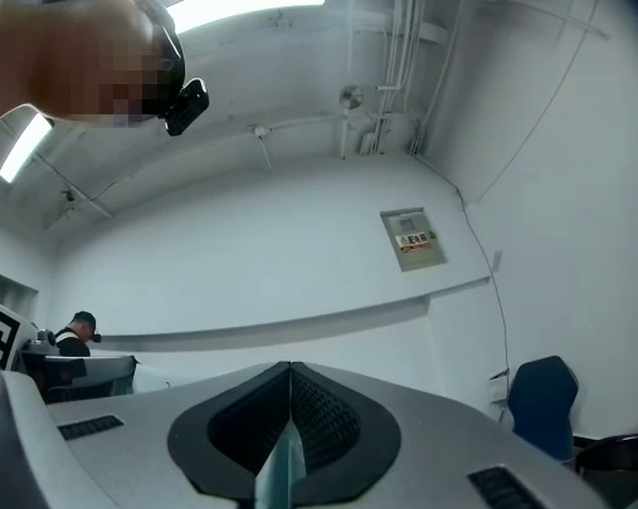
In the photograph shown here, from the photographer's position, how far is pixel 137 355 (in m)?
1.099

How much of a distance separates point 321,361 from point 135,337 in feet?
5.487

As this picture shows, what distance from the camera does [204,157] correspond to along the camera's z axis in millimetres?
1504

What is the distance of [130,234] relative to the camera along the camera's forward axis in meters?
1.448

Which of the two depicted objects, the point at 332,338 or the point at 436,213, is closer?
the point at 332,338

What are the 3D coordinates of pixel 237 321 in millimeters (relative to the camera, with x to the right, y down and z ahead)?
(-539, 443, 1144)

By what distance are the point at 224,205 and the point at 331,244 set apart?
1021 millimetres

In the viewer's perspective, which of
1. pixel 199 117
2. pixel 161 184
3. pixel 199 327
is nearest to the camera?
pixel 199 327

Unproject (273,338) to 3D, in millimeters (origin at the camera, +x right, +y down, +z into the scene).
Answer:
(-317, 603, 1253)

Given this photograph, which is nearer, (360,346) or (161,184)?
(360,346)

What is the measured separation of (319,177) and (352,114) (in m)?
0.641

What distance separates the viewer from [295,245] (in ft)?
4.574

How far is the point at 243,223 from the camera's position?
4.859ft

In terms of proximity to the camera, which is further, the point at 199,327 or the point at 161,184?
the point at 161,184

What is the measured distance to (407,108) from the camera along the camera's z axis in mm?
1522

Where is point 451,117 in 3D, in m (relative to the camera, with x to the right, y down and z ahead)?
(1.249, -1.276, 1.410)

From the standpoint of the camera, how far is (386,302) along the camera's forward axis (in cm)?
122.7

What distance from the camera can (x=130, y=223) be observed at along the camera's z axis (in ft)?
4.967

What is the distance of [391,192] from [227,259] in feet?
4.933

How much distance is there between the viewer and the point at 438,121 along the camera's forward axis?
1.552 m

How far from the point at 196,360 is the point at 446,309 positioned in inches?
75.42

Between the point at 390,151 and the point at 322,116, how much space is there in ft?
2.871

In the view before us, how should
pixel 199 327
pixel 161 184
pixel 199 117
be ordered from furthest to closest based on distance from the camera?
pixel 161 184
pixel 199 117
pixel 199 327
